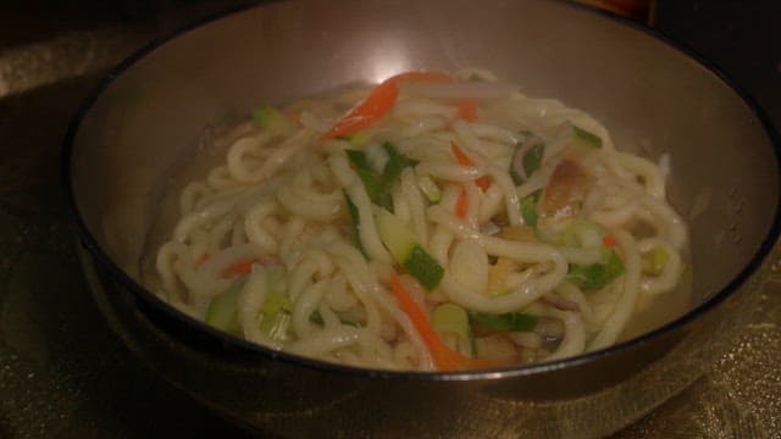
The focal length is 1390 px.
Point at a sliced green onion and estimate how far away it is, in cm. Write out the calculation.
Pixel: (597, 272)
Edge pixels: (568, 281), (622, 262)
Size in pixels = √((622 − 568)² + (281 − 262)²) = 57 px
Physical size ≈ 1.6 cm
Distance from the camera = focal length × physical size ÷ size in pixels = 1390 × 1.6 ÷ 57 = 39.0 cm
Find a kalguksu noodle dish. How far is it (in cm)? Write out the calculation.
Pixel: (427, 231)
Edge pixels: (175, 231), (683, 231)
Size in pixels = 683 − 175 = 508 px
Physical size ≈ 14.2 cm
Distance from the camera = focal length × physical size ÷ size in pixels = 1390 × 14.2 ÷ 508 = 38.9 cm
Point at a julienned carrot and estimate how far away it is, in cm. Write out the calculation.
Pixel: (377, 103)
Edge pixels: (321, 139), (439, 72)
Size in pixels = √((439 − 321)² + (139 − 72)²) = 136 px
Physical size ≈ 4.2 cm
Distance from the camera = focal length × physical size ÷ size in pixels = 1390 × 4.2 ÷ 136 = 42.9 cm
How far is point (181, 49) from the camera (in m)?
0.422
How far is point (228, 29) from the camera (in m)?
0.434
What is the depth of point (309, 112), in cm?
44.4
